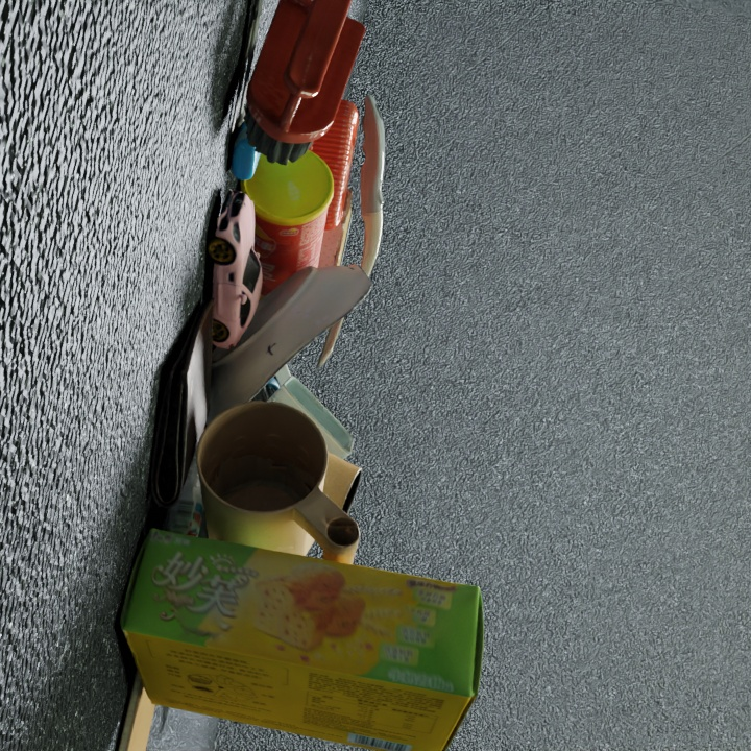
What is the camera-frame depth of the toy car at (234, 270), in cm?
66.8
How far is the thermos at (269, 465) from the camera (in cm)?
82.7
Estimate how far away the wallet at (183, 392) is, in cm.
61.8
